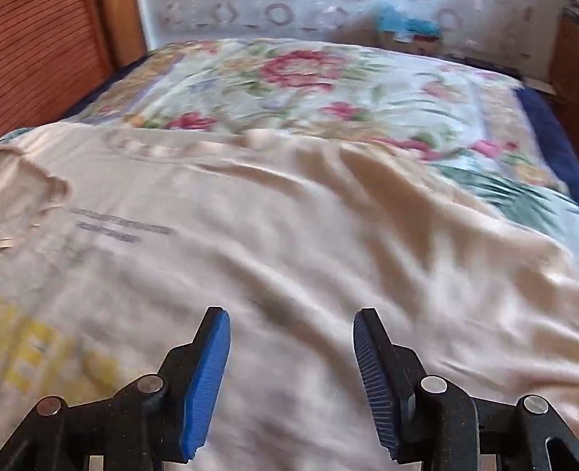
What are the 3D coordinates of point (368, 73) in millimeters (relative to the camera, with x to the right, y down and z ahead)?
(230, -473, 952)

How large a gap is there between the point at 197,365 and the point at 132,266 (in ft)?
0.46

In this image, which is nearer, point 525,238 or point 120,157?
point 525,238

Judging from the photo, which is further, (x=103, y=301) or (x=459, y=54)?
(x=459, y=54)

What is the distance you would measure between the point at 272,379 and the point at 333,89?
85.4cm

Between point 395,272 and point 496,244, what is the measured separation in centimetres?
7.2

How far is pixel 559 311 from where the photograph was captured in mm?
160

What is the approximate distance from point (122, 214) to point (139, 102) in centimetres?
78.8

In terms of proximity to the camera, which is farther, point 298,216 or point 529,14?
point 529,14

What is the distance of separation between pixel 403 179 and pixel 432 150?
0.51 m

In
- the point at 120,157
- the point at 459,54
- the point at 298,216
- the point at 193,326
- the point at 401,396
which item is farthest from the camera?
the point at 459,54

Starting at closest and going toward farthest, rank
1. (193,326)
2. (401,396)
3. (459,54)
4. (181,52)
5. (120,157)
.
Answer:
(401,396) < (193,326) < (120,157) < (181,52) < (459,54)

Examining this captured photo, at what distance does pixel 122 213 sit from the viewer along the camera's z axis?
0.771 ft

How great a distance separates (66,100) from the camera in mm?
943

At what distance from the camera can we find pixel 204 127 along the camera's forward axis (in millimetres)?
775

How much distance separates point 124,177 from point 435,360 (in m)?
0.25

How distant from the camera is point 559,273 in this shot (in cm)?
17.6

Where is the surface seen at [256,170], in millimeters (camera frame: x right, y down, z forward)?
(-24, -47, 255)

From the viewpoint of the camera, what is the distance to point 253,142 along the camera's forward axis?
0.28 m

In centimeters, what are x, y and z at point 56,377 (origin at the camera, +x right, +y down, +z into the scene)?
(-12.7, 7.8, 15.4)

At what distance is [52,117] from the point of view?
0.90 meters

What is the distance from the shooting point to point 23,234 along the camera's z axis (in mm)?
229

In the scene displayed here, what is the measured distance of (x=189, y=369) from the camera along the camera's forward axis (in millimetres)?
83
